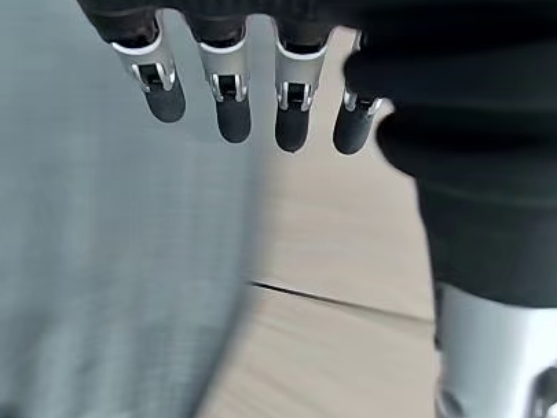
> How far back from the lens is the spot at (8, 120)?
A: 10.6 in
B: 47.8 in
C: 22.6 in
C
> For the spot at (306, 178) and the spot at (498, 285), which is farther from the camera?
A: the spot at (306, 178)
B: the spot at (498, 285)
A
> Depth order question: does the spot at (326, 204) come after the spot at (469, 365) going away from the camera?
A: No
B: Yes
B
